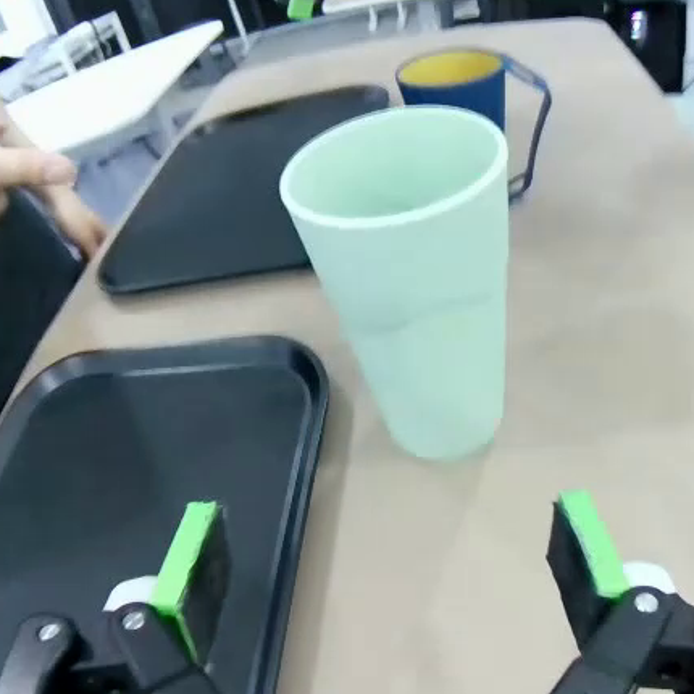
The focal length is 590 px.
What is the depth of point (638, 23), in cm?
206.7
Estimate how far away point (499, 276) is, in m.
0.228
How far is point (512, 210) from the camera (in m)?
0.439
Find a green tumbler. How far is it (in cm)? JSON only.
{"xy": [415, 309], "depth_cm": 21.5}
